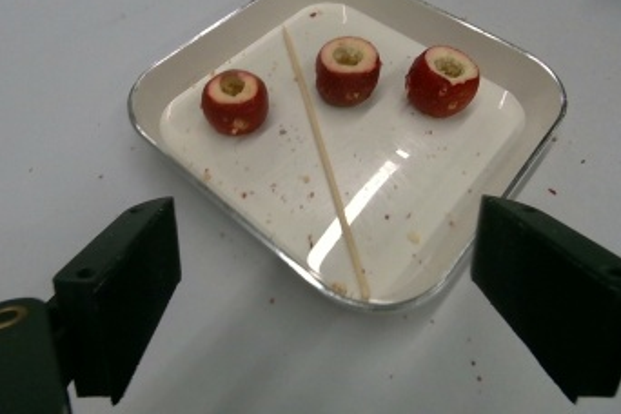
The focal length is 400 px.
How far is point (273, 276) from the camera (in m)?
0.148
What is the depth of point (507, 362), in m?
0.132
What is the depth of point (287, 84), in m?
0.193
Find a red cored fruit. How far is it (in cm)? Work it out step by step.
Pixel: (442, 77)
Edges: (416, 107), (466, 57)
Apparent span = √((466 − 416)² + (107 − 57)²) = 71 px
Physical span ≈ 3.1 cm
Depth = focal length × physical span ÷ apparent span = 400 × 3.1 ÷ 71 = 17.5 cm
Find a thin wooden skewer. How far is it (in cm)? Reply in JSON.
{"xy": [358, 271], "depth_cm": 14.5}
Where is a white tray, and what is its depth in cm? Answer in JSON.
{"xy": [418, 164], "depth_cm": 17.0}
